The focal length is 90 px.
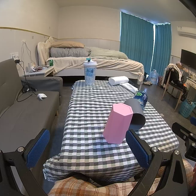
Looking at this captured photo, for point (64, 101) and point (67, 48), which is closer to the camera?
point (64, 101)

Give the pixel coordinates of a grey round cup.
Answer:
[136, 115]

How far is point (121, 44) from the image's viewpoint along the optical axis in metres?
2.88

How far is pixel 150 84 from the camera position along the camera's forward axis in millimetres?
2515

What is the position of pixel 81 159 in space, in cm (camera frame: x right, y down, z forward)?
(-3.4, 13.9, 17.5)

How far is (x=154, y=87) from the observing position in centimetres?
240.1

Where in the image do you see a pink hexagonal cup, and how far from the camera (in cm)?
(117, 123), 19.8 cm

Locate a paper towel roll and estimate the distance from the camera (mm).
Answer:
(118, 80), 604 mm

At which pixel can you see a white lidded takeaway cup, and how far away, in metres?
(90, 73), 0.543 metres

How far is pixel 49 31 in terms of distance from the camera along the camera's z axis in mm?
1671

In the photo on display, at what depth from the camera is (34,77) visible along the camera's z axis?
33.78 inches

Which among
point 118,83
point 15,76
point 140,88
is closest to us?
point 118,83

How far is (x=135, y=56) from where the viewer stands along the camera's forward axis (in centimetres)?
313.3

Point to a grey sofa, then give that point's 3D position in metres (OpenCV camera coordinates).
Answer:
[8,113], at (-0.761, 0.119, 0.504)

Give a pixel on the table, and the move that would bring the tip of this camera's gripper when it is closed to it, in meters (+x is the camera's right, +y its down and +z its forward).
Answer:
[91,150], offset (0.001, 0.086, 0.071)

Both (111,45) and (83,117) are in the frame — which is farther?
(111,45)

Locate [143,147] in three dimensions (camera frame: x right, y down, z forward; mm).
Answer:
(43, 43, 68)

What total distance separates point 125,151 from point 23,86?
3.779 ft

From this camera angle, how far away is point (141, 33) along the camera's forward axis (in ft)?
8.87

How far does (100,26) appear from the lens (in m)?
2.48

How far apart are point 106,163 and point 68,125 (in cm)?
16.0

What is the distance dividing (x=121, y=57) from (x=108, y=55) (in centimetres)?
34.0

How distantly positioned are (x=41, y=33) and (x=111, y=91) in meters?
1.98
